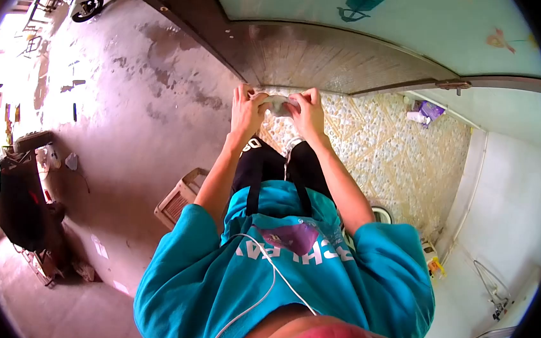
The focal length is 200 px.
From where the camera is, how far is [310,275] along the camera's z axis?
238 mm

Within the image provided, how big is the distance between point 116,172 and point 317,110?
5.632 ft

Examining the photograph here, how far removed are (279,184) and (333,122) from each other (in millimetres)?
847

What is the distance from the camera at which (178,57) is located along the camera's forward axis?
44.17 inches

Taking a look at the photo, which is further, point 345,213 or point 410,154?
point 410,154

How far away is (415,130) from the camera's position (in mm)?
1206

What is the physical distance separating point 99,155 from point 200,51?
4.315 feet

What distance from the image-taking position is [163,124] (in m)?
1.249

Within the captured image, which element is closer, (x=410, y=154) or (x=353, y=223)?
(x=353, y=223)

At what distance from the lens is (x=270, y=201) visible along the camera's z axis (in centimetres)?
52.7

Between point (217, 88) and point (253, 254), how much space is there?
46.57 inches

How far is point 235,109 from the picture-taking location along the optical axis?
0.475m

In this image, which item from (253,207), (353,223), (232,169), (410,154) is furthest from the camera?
(410,154)

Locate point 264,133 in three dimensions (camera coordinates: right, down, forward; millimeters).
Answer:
(-38, -233, 1278)

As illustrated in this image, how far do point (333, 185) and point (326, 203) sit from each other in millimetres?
155

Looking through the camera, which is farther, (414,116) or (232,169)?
(414,116)

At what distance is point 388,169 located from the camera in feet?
4.336

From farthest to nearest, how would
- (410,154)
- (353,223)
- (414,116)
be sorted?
(410,154) → (414,116) → (353,223)

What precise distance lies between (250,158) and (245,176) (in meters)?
0.109

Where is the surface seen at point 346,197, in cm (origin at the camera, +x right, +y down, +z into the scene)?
(16.9, 6.3, 40.7)

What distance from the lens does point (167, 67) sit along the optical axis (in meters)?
1.143

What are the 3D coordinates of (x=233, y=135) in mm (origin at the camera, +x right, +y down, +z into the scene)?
(-89, -81, 461)

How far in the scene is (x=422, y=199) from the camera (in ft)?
4.385
